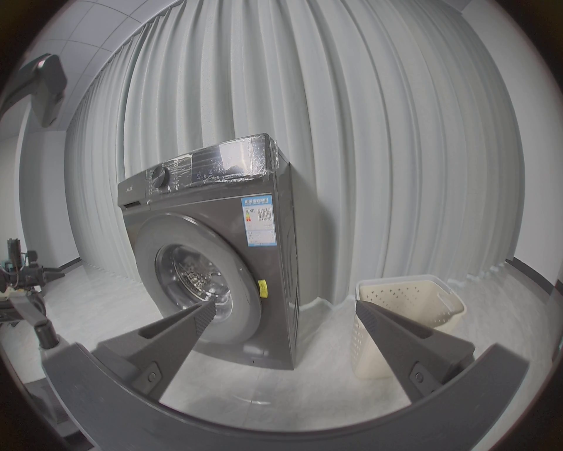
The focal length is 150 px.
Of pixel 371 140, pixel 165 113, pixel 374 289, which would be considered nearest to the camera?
pixel 374 289

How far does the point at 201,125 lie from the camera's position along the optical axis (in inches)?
29.57

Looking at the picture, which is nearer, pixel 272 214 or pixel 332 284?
pixel 272 214

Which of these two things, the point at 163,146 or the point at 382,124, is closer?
the point at 382,124

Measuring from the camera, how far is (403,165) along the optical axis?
1.923ft

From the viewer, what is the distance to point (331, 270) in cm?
80.9

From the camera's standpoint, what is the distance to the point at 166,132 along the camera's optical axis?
2.397ft

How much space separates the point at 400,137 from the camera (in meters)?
0.549

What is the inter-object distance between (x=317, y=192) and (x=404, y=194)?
448mm

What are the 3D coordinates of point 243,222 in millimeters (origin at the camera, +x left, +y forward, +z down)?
(85, 330, -6)

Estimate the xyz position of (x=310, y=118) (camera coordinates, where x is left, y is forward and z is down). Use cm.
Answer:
(-13.9, 64.7, -52.4)

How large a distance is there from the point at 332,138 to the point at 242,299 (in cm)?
73.3

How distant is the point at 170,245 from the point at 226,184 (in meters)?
0.279

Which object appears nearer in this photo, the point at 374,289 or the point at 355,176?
the point at 374,289

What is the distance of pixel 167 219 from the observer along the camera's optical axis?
36.5 centimetres

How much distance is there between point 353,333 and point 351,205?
58.7 cm

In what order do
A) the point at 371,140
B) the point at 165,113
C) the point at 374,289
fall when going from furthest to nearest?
the point at 165,113
the point at 371,140
the point at 374,289

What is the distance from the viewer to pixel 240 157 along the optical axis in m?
0.290

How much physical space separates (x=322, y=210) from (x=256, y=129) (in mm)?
531

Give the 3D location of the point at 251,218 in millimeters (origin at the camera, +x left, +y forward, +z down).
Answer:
(66, 324, -15)

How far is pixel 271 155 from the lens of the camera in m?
0.288

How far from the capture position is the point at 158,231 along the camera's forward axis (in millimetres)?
387

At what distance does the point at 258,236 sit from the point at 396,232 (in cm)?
73.5
